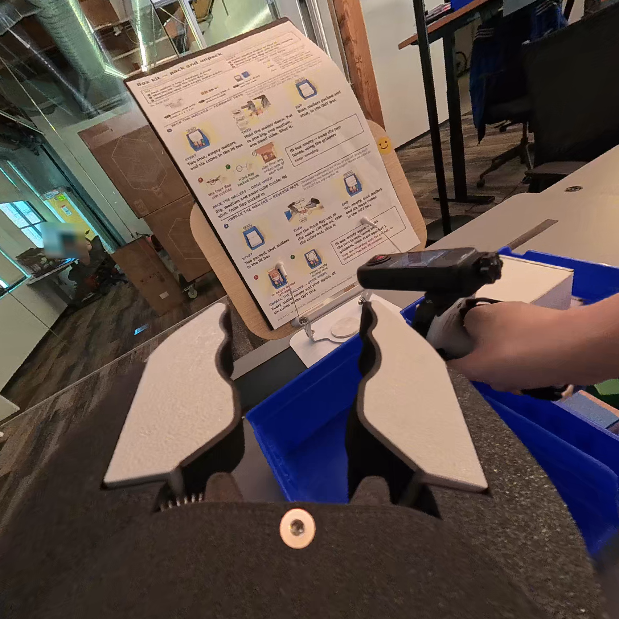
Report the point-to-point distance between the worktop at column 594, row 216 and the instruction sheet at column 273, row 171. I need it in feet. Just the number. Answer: 2.2
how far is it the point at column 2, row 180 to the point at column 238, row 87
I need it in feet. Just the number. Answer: 23.2
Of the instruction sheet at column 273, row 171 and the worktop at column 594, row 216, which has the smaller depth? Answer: instruction sheet
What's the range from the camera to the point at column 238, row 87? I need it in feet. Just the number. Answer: 1.4
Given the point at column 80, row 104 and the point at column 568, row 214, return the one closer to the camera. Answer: point at column 568, row 214
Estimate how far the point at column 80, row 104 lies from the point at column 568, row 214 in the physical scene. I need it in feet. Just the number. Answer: 22.2
